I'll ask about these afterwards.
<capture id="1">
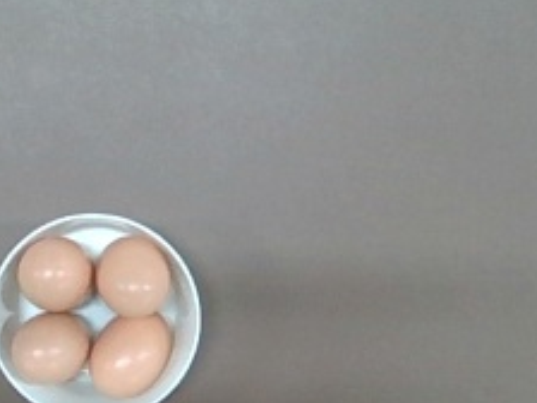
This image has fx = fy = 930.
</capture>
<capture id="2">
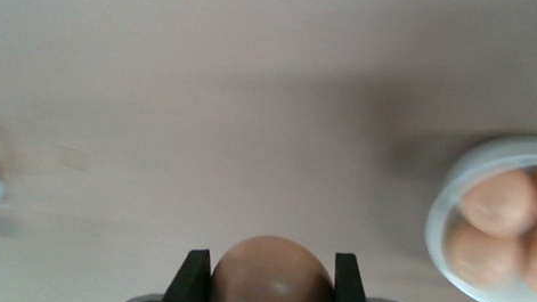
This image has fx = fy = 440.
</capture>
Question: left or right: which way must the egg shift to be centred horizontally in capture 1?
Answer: right

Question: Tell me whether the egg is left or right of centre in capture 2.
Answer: right

